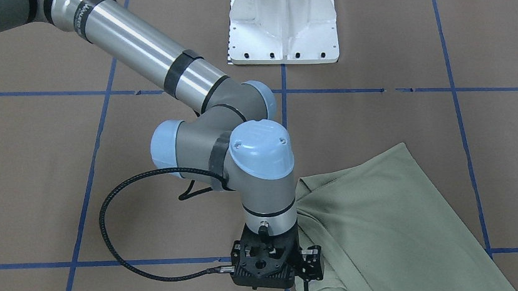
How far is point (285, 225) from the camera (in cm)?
60.0
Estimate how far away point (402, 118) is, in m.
0.979
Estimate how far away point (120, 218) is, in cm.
85.2
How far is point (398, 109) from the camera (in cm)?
99.8
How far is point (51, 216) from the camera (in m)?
0.848
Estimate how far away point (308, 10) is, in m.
1.031
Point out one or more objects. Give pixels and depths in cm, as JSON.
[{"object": "white pedestal base", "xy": [275, 17], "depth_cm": 98.4}]
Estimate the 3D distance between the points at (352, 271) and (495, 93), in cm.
56.4
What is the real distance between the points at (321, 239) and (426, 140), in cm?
33.8
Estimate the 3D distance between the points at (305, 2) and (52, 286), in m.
0.792
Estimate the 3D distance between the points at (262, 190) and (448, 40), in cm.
77.5
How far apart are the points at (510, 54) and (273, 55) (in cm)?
58.6
